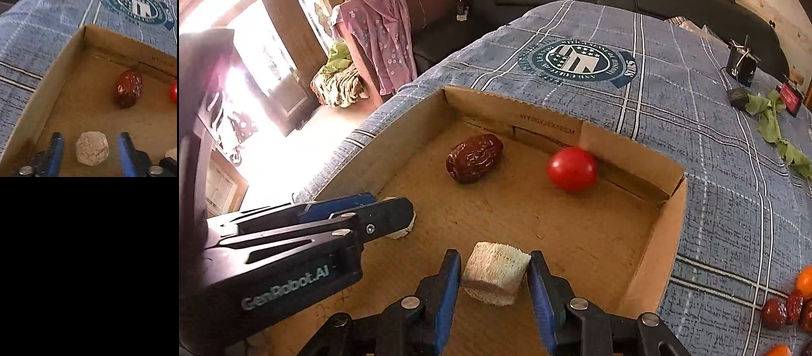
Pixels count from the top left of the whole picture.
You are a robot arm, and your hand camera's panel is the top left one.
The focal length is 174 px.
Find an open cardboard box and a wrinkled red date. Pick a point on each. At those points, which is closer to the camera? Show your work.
Open cardboard box: pixel (42, 106), depth ≈ 12.9 cm
Wrinkled red date: pixel (128, 88), depth ≈ 15.6 cm
Depths: 12.9 < 15.6
Closer to the camera: open cardboard box
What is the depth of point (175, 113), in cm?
17.8
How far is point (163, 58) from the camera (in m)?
0.176
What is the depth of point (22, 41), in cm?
18.0
